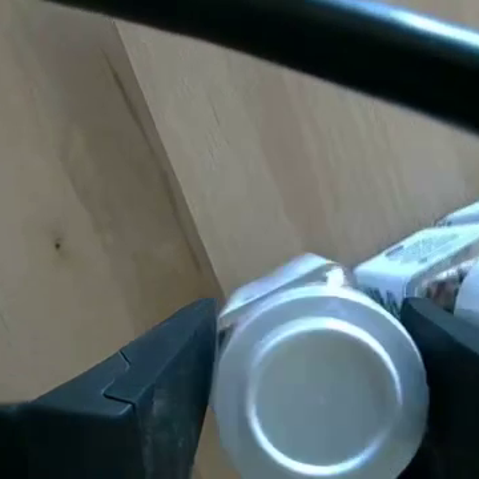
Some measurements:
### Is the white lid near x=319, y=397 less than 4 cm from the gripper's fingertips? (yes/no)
Yes.

